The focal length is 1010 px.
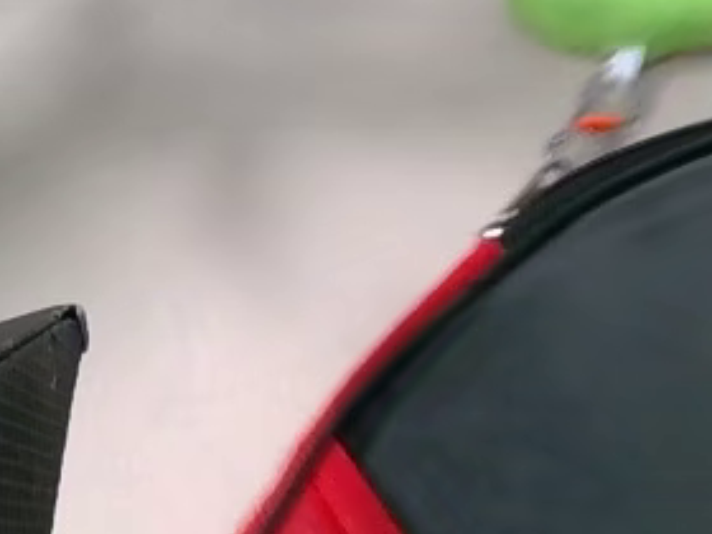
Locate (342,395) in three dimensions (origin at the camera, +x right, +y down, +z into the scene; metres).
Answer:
(-0.003, 0.027, 0.215)

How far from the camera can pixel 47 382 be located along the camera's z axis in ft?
0.31

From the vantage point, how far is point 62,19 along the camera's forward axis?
0.34 metres

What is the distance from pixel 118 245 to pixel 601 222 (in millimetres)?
130

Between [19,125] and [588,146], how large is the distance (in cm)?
17.8

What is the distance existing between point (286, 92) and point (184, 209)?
1.83 inches

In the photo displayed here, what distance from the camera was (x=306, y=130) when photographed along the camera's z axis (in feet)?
0.91

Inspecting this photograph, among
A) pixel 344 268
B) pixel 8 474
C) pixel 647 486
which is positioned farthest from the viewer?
pixel 344 268

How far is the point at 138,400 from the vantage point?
0.794 feet

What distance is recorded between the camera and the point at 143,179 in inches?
11.23

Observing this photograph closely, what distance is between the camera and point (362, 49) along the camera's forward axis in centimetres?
29.0

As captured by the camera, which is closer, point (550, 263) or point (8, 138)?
point (550, 263)

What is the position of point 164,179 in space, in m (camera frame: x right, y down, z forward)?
(-0.055, -0.025, 0.283)

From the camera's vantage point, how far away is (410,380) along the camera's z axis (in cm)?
21.2

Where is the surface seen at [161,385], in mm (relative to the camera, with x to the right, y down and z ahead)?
(-47, 29, 243)

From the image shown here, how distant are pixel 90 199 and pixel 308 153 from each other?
67mm

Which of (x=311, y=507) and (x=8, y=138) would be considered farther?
(x=8, y=138)

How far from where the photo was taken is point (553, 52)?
272mm

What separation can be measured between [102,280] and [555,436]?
0.433ft

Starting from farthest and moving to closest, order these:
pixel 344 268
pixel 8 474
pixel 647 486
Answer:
pixel 344 268, pixel 647 486, pixel 8 474

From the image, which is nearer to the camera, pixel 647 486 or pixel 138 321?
pixel 647 486

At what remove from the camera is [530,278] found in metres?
0.22
